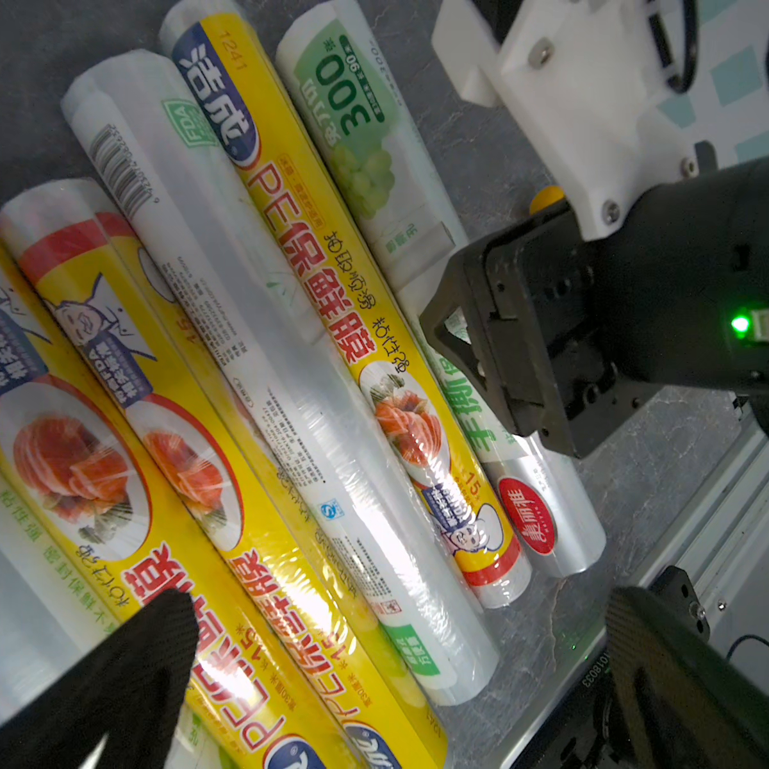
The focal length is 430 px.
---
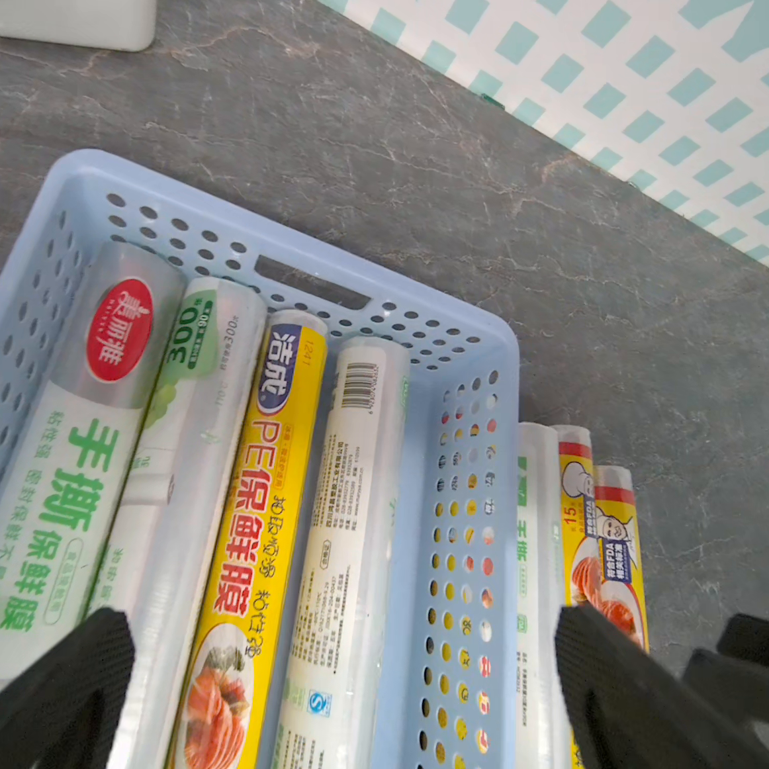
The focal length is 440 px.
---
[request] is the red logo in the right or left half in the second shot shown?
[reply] left
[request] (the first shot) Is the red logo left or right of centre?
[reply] right
